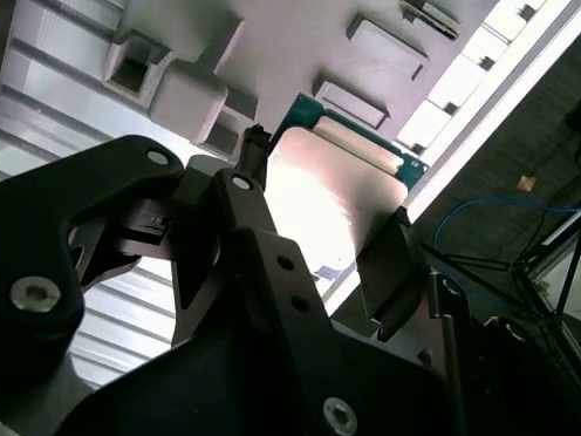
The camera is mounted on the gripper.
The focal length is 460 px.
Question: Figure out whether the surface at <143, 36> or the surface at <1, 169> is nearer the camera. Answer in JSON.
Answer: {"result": "surface at <143, 36>"}

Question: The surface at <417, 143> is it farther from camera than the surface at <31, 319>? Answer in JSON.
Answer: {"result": true}

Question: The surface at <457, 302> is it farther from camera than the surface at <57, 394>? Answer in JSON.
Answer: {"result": true}

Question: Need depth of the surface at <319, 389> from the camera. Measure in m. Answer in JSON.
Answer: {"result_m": 0.07}

